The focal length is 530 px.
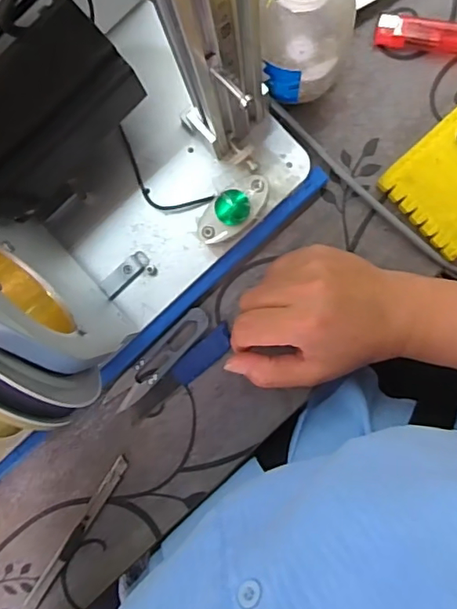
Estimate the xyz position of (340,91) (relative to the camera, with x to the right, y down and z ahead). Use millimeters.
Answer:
(84, -159, 389)

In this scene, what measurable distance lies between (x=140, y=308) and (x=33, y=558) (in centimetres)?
22.3

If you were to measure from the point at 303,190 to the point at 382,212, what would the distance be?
2.37 inches

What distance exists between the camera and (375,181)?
1.267ft

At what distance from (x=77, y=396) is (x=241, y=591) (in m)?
0.13

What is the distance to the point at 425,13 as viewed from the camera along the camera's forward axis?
0.38 m

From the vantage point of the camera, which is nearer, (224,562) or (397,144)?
(224,562)

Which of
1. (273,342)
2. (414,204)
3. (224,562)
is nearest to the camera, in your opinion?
(224,562)

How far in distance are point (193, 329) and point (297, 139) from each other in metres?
0.16

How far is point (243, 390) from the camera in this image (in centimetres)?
40.0

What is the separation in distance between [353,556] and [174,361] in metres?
0.20

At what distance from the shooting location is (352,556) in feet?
0.81

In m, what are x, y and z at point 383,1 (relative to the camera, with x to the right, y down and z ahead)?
(0.115, -0.224, 0.384)

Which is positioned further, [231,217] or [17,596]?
[17,596]

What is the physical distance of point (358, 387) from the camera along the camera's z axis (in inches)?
16.43

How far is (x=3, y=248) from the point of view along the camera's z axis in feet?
0.89

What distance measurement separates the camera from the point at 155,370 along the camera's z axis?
40.6cm

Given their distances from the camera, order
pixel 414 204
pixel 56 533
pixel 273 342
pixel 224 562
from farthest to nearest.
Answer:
pixel 56 533 → pixel 414 204 → pixel 273 342 → pixel 224 562

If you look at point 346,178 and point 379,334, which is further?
point 346,178

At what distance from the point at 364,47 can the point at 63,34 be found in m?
0.23

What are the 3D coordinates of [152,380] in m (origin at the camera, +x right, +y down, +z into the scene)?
(-0.058, 0.058, 0.401)

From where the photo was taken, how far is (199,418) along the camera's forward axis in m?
0.41

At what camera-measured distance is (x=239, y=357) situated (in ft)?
1.14
